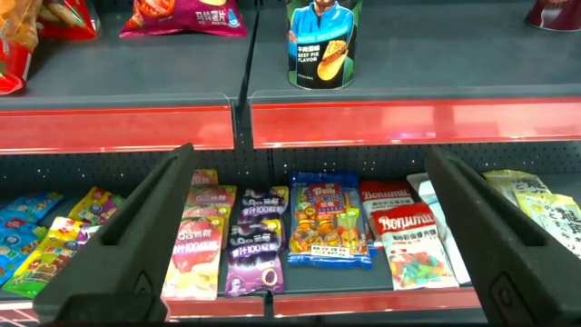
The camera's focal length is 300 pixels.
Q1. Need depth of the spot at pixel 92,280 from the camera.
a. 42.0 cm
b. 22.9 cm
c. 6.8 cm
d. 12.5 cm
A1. c

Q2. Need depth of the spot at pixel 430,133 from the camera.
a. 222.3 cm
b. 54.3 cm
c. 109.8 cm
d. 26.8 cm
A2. d

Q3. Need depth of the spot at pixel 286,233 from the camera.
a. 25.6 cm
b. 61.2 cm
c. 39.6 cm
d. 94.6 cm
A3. b

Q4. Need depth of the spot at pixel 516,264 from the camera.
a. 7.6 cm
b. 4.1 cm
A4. a

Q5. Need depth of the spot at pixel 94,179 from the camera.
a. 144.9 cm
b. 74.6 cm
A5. b

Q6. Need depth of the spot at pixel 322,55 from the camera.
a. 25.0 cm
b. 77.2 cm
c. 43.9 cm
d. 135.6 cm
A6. a

